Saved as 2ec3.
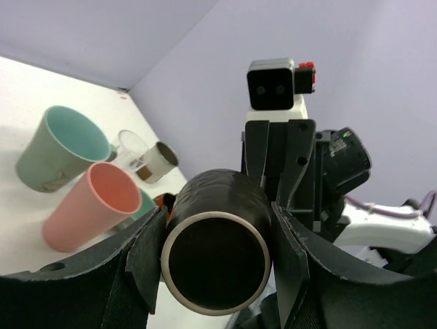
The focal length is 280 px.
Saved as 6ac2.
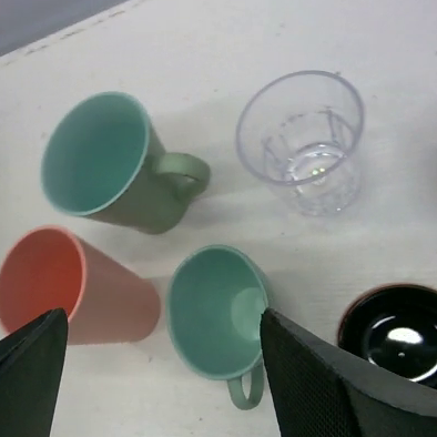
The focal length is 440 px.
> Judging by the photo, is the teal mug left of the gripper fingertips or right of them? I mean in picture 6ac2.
Left
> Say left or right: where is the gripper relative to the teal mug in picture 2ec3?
Right
